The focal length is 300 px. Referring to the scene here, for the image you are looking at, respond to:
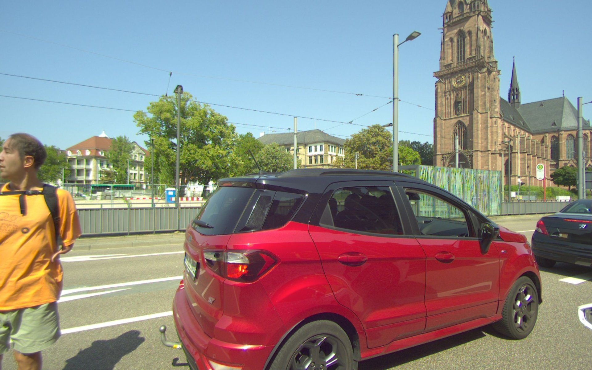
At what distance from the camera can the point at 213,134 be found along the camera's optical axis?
2694 inches

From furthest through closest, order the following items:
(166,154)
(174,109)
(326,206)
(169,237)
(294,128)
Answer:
(166,154), (294,128), (174,109), (169,237), (326,206)

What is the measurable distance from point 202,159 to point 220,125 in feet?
29.2

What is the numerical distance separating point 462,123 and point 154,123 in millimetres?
72307

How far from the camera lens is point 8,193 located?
5.49 ft

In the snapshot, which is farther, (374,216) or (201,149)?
(201,149)

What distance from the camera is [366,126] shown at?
79528 millimetres

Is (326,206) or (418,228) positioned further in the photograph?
(418,228)

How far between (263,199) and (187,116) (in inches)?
2411

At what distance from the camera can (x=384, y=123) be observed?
594 inches

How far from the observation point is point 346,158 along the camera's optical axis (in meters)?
77.5

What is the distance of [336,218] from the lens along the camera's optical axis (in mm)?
3394

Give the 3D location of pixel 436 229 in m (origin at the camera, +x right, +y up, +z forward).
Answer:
(1.44, -0.42, 3.16)

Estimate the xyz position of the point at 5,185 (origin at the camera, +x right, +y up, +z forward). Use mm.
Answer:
(-1614, 10, 1674)

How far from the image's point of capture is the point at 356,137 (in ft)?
261

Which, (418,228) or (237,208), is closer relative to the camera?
(237,208)

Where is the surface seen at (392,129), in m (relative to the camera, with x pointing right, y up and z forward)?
(4.56, 2.66, 14.69)

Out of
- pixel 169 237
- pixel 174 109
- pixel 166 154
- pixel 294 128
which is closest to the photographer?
pixel 169 237

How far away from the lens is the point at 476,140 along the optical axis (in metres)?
73.9

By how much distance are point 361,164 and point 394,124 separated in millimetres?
63556

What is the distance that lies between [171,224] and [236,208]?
8.76 m

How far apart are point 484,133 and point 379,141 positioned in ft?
81.2

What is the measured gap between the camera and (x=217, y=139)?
218 ft
